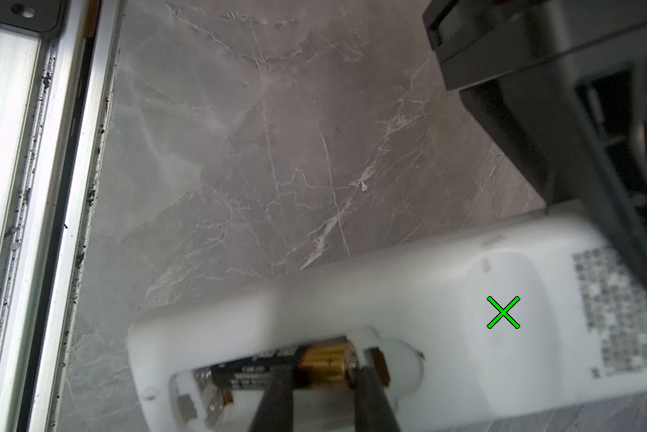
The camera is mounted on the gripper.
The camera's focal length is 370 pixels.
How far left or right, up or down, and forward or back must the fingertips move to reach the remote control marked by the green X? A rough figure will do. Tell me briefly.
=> Roughly 4cm right, 2cm up and 1cm forward.
